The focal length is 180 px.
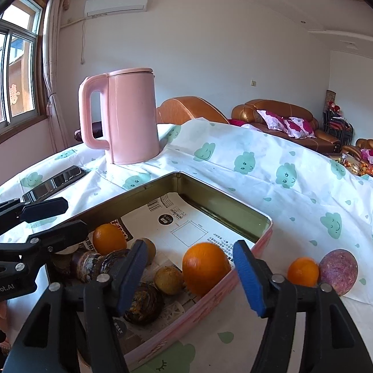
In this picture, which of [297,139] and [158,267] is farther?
[297,139]

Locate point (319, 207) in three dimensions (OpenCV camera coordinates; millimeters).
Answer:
(233, 33, 245)

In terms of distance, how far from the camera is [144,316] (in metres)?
0.103

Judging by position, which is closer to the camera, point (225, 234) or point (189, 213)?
point (225, 234)

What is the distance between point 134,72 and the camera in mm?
295

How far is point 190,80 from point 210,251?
2508 mm

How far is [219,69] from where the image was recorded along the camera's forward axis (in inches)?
84.48

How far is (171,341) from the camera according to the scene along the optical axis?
9.0cm

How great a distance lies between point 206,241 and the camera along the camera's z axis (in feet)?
0.637

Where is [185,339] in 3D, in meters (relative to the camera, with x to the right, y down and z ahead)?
(-0.002, 0.121, 0.101)

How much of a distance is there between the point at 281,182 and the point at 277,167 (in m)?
0.034

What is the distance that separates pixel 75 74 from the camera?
153.7 centimetres

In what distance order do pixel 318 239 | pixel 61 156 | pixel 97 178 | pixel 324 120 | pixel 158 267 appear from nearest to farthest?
pixel 158 267, pixel 318 239, pixel 97 178, pixel 61 156, pixel 324 120

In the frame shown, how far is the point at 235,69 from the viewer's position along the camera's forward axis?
219.1 cm

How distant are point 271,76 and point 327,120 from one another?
5.757ft

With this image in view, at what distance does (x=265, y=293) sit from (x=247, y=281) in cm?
1.8

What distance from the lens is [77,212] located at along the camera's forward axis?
22.8cm
